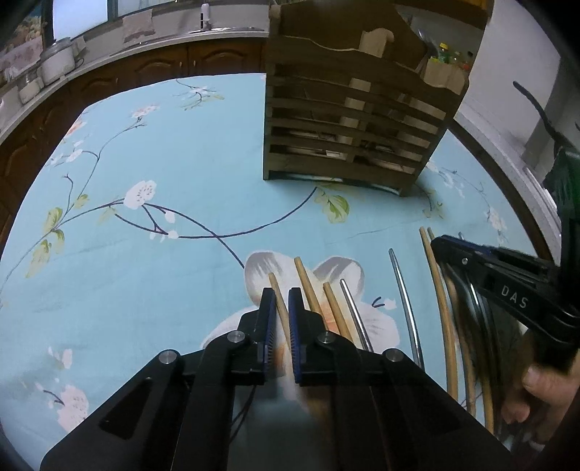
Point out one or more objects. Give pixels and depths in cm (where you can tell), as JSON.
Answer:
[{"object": "wooden slatted utensil holder", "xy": [348, 119], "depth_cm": 13.4}, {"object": "light blue floral tablecloth", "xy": [163, 145], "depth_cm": 19.8}, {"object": "white pot", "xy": [56, 61]}, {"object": "wooden chopstick", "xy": [274, 282], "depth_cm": 13.2}]

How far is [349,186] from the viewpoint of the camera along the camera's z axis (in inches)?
7.38

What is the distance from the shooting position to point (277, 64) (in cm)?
10.3

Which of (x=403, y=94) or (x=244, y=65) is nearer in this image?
(x=403, y=94)

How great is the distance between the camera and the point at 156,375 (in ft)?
0.167

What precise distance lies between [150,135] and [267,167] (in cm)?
15.7

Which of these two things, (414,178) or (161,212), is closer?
(161,212)

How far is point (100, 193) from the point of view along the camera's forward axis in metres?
0.155

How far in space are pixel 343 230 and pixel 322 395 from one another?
112mm

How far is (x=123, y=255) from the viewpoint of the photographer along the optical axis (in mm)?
128

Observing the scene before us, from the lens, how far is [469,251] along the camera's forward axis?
120mm

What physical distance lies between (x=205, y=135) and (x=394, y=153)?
0.607ft

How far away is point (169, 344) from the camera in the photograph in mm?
103

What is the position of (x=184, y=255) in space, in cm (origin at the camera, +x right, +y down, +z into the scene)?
(-6.1, 1.1, 13.5)

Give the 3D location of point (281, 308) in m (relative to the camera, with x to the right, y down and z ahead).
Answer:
(0.001, 0.040, 0.124)

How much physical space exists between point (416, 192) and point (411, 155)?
58 millimetres

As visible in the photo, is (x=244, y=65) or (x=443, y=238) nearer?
(x=443, y=238)

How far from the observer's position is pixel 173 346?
0.337 feet
